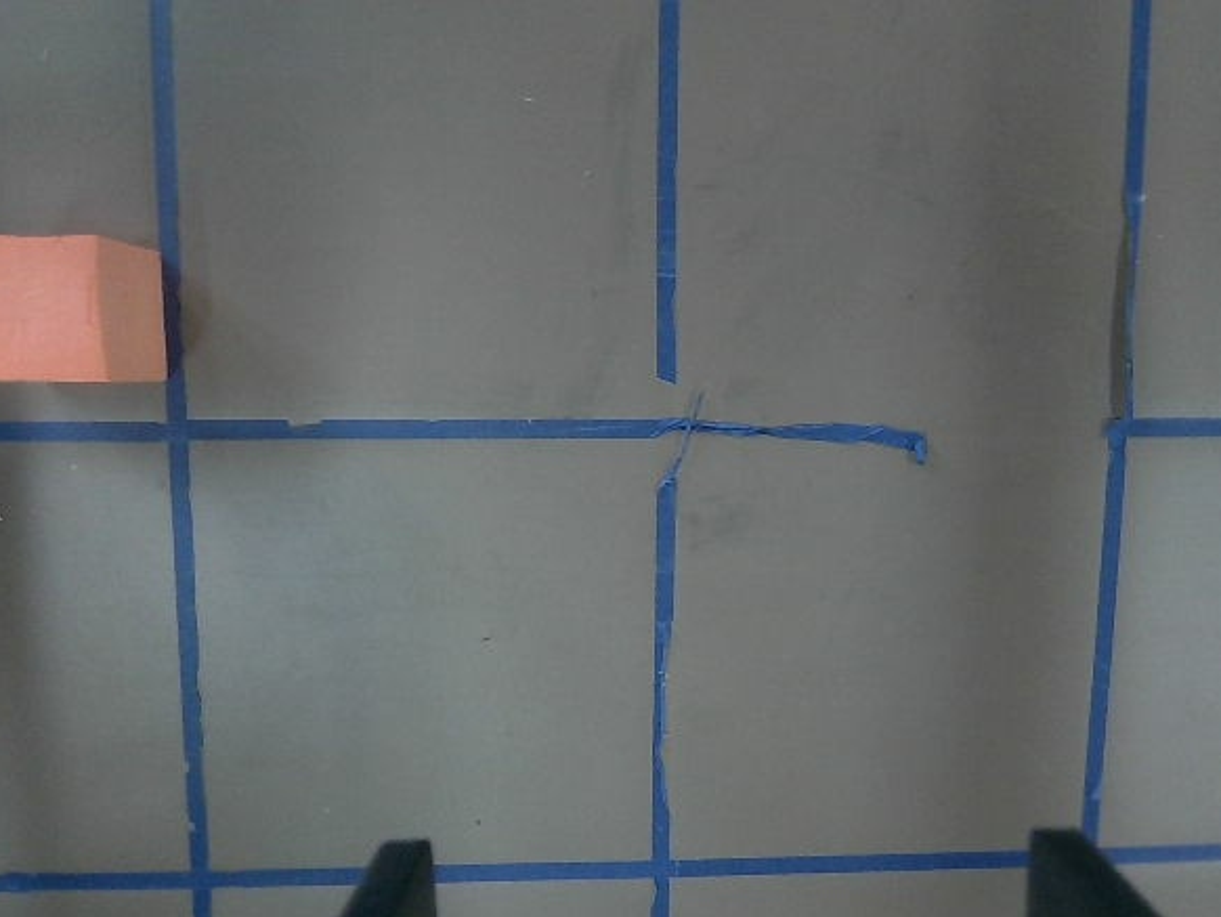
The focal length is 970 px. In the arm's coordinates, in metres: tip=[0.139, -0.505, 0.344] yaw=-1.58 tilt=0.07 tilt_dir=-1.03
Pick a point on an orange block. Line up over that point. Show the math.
Orange block: pixel (68, 305)
Spot straight below the gripper: (639, 576)
Offset right in the picture: about -0.245 m
Offset up in the picture: about 0.135 m
Picture right, in the arm's axes = (cos(yaw), sin(yaw)) = (cos(-1.58), sin(-1.58)) = (-0.009, -1.000)
Picture up, in the arm's axes = (-sin(yaw), cos(yaw)) = (1.000, -0.009)
Move = offset right * picture right + offset up * picture up = -0.245 * (-0.009, -1.000) + 0.135 * (1.000, -0.009) = (0.137, 0.244) m
Target = tip + move = (0.139, -0.505) + (0.137, 0.244) = (0.276, -0.261) m
Length of the move = sqrt(0.137^2 + 0.244^2) = 0.280 m
Already lined up (within 0.02 m)? 0.280 >= 0.02, so no
